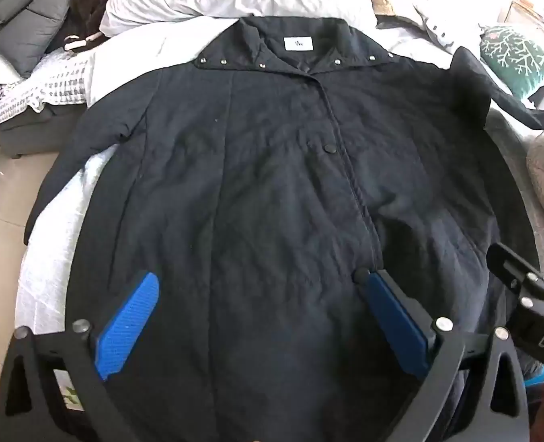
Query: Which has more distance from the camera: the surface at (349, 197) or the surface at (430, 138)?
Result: The surface at (430, 138)
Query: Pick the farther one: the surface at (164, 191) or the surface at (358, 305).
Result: The surface at (164, 191)
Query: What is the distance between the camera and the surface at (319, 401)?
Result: Around 0.168 meters
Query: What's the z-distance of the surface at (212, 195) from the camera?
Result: Around 0.269 meters
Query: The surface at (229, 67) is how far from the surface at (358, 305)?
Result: Around 0.434 meters
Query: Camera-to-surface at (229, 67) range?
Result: Around 0.393 meters
